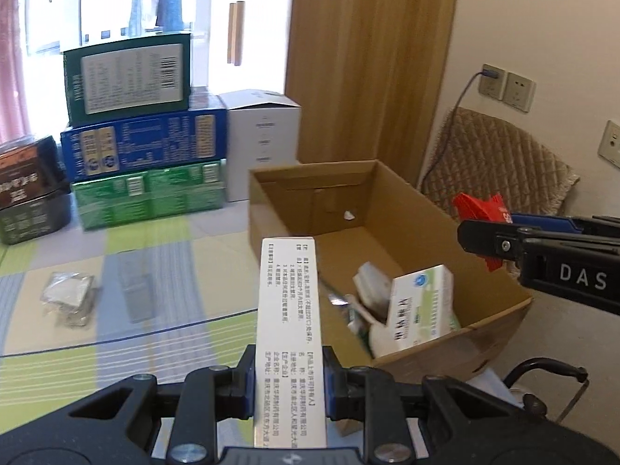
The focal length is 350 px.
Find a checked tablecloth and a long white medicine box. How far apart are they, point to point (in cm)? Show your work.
Checked tablecloth: at (42, 335), depth ≈ 35.8 cm
Long white medicine box: at (289, 326), depth ≈ 13.2 cm
Offset in the image plane ≈ 32.7 cm
Depth offset = 35.8 - 13.2 = 22.6 cm
Distance = √(offset in the image plane² + depth offset²) = √(32.7² + 22.6²) = 39.7 cm
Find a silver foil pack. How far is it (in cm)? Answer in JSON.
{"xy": [67, 296], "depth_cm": 37.3}
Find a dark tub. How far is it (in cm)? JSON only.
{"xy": [23, 191], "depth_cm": 43.1}
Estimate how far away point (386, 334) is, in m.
0.366
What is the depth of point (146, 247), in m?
0.511
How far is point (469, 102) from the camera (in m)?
0.782
